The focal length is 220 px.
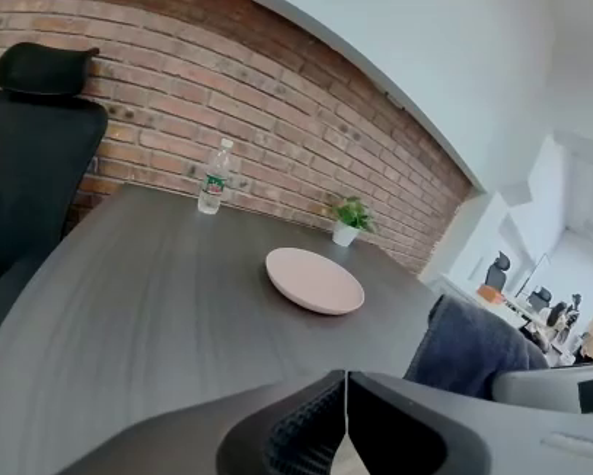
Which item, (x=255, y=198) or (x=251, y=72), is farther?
(x=255, y=198)

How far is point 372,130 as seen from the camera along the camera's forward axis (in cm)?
89.1

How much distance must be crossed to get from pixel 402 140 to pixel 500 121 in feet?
2.276

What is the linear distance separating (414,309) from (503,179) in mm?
1273

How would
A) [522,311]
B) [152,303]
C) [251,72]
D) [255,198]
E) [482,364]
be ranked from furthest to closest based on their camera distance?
[522,311] → [255,198] → [251,72] → [152,303] → [482,364]

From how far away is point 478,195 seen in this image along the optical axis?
1246 millimetres

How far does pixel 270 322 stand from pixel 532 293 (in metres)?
4.254

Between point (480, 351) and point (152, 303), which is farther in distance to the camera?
point (152, 303)

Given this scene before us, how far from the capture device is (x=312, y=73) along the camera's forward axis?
2.362 feet

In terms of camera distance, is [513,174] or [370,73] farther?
[513,174]

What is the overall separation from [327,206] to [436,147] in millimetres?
724

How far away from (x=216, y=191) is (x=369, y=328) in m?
0.575

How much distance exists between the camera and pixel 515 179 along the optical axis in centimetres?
100.0

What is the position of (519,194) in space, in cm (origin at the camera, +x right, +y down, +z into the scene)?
(156.1, -38.0, 109.2)

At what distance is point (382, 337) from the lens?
0.419 m

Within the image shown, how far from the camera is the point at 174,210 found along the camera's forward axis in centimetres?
62.2

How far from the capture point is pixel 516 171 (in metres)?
0.992

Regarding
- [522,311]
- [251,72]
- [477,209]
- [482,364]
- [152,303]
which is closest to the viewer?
[482,364]

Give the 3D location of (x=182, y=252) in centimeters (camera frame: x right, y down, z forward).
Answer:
(-23.8, 2.7, 45.3)

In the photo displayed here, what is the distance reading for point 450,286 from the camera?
118.8 centimetres

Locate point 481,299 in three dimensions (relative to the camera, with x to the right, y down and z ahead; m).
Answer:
(1.207, 0.385, 1.088)

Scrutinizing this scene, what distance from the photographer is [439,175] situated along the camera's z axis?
1.138 metres

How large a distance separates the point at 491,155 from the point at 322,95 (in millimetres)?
1092
